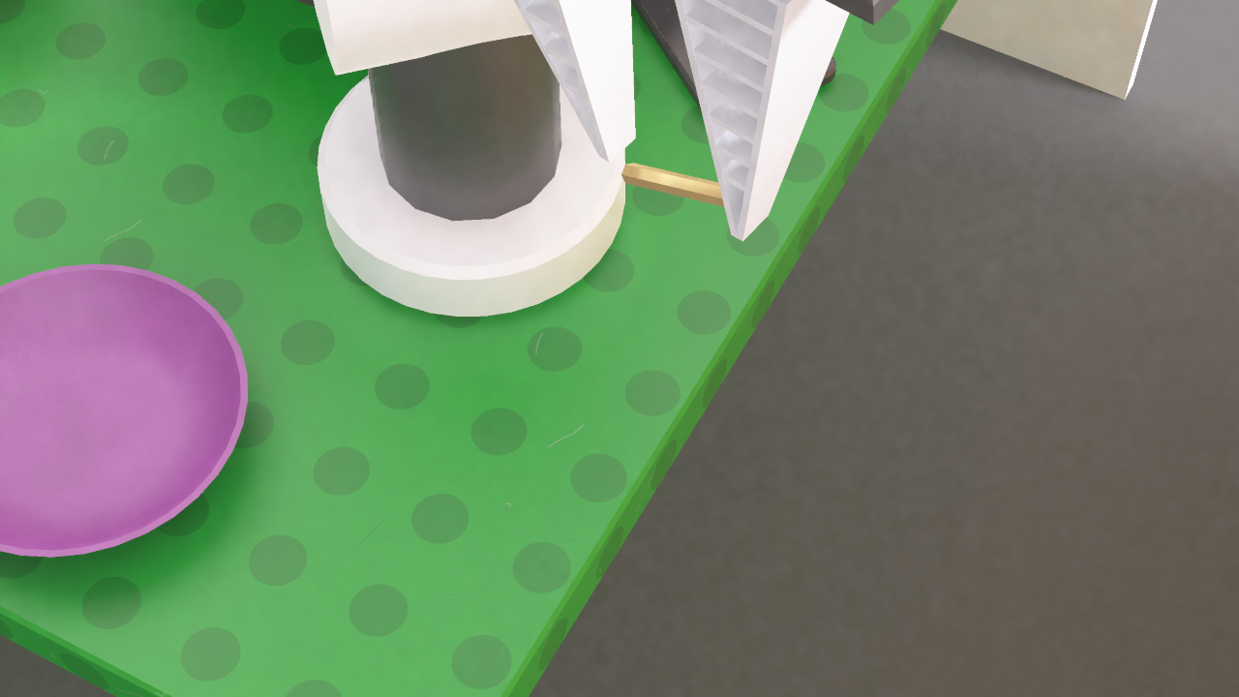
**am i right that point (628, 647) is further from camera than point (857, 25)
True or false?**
True.

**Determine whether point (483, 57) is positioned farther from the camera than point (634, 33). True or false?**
False.

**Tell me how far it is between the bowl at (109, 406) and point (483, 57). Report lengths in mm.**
223 mm.

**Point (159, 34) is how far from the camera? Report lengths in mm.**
1042 mm.

